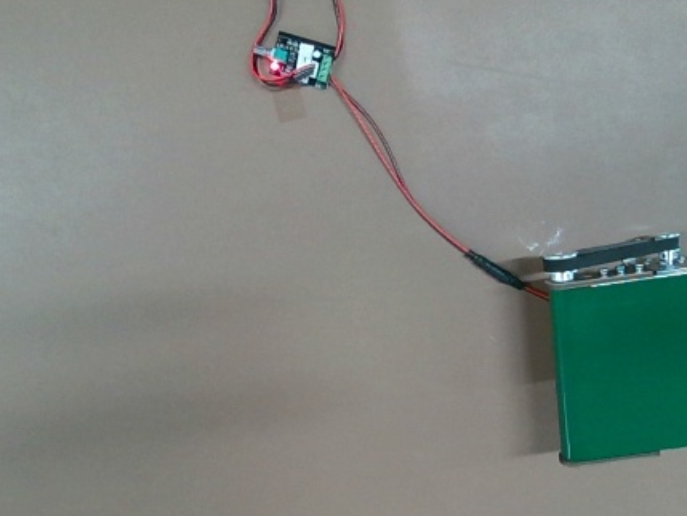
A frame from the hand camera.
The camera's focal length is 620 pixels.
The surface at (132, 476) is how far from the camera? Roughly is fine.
around 23 inches
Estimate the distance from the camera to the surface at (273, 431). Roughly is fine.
around 23 inches
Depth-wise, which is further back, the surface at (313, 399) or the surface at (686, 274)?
the surface at (313, 399)
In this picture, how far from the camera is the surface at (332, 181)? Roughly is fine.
around 21 inches
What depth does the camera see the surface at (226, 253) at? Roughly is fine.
around 22 inches
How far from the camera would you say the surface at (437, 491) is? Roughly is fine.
around 23 inches
